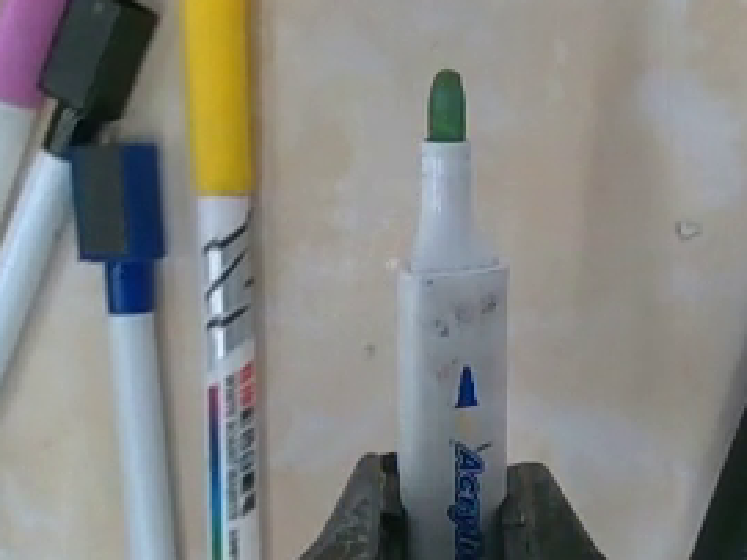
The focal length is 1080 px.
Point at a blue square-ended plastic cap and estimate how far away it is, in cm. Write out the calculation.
Location: (117, 180)
Endpoints: (113, 144), (121, 259)
Size in the image = √((121 - 113)² + (259 - 144)²) = 115 px
Physical size ≈ 2.2 cm
Depth = focal length · physical size / size in the image = 1080 · 2.2 / 115 = 20.7 cm
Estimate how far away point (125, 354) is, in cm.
21.3
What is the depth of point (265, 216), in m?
0.208
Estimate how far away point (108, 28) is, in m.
0.199
